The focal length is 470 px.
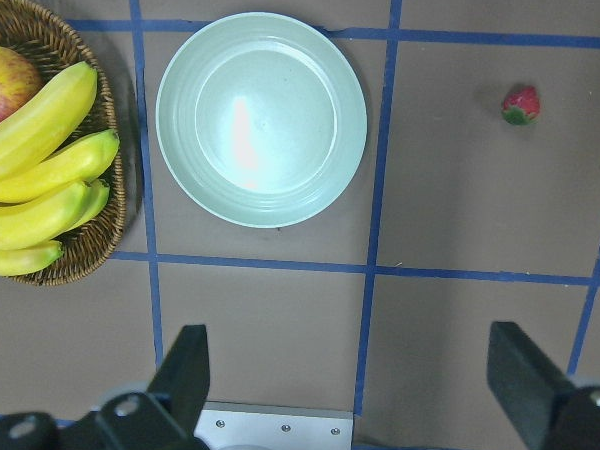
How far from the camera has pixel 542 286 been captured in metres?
0.494

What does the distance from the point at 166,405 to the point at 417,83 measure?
395 millimetres

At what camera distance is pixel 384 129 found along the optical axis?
45.1cm

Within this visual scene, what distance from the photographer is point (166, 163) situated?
0.445 meters

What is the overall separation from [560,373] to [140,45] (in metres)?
0.445

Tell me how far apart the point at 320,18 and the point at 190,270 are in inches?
11.48

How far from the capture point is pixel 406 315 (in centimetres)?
51.8

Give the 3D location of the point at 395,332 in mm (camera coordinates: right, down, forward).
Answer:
(108, 121, 526)

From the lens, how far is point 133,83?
45.5 cm

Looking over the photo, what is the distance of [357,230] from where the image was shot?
48.8cm

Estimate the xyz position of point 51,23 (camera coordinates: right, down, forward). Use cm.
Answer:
(-21.8, -17.7, 41.3)

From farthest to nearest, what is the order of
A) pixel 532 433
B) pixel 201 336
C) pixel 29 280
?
pixel 29 280 → pixel 201 336 → pixel 532 433

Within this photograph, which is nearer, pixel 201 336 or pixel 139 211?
pixel 201 336

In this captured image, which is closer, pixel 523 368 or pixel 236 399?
pixel 523 368

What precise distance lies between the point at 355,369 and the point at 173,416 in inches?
18.20

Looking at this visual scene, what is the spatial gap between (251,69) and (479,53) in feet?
0.690

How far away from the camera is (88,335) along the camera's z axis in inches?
21.92

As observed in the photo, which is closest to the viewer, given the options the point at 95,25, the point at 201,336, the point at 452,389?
the point at 201,336

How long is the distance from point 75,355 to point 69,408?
0.082 metres

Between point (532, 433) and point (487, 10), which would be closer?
point (532, 433)

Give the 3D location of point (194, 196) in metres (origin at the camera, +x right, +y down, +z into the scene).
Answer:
(-0.102, -0.028, 0.457)

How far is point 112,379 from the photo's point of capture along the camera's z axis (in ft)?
1.890

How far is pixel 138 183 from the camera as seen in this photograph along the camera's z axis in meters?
0.489
